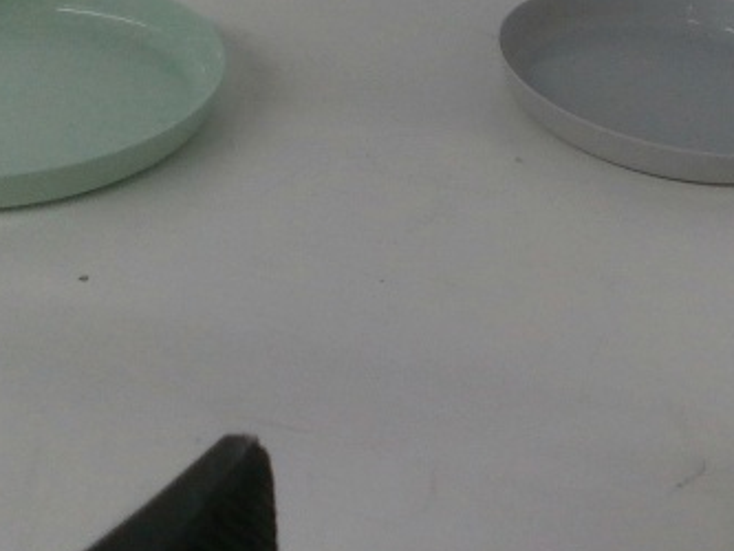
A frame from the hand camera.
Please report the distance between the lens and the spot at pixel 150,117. around 0.439 m
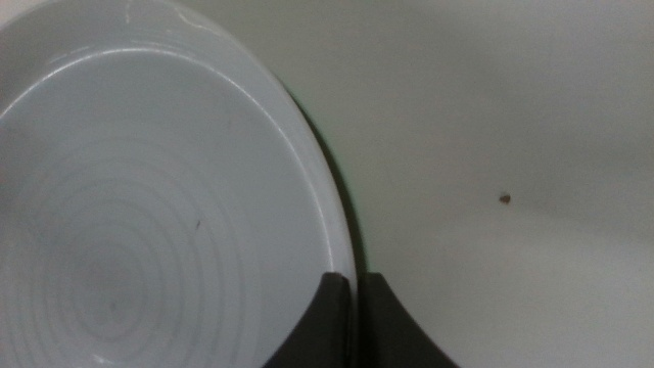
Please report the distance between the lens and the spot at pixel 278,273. around 0.147 m
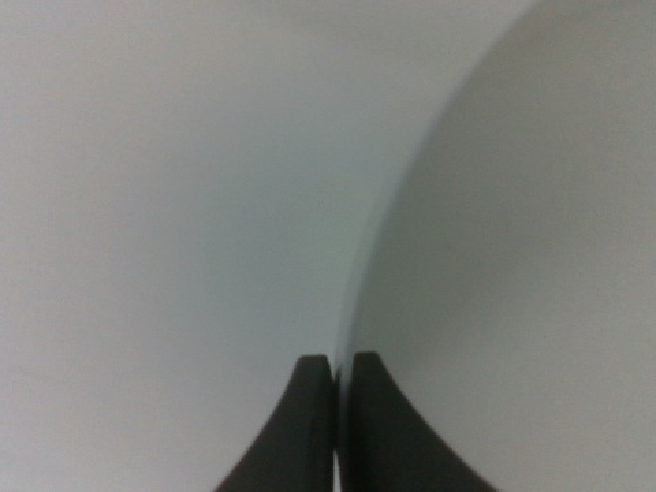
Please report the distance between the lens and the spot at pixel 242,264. around 0.183 m
